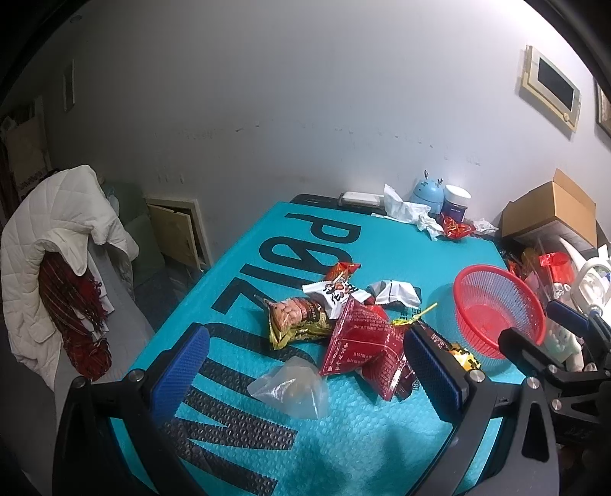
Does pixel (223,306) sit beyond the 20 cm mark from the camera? yes
